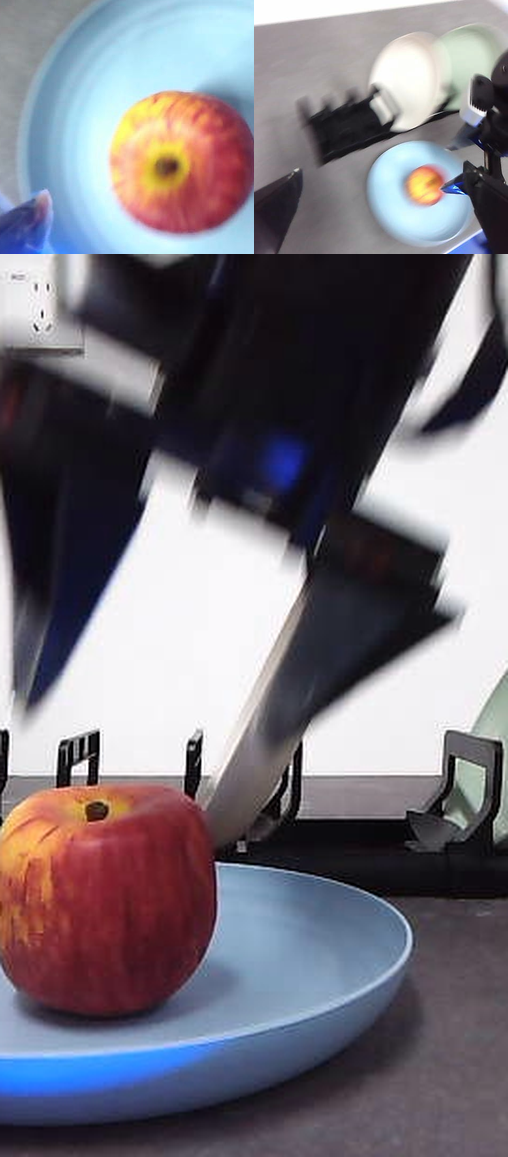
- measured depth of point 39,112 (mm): 234
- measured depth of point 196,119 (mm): 156
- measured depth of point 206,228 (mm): 159
